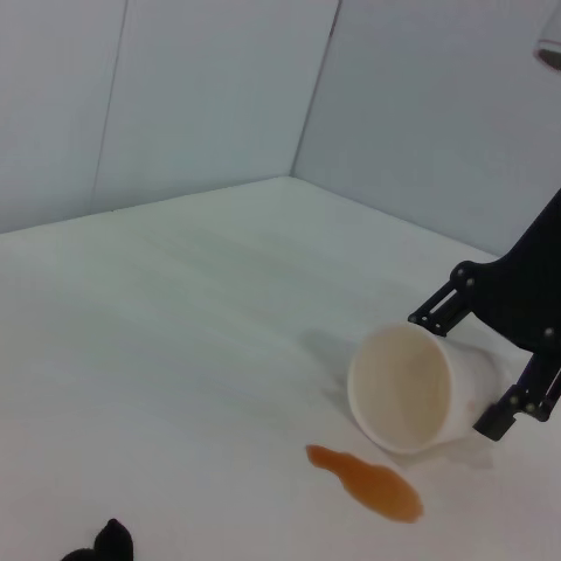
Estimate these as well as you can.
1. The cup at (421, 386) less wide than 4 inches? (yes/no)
Yes
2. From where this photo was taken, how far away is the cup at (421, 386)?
39.8 centimetres
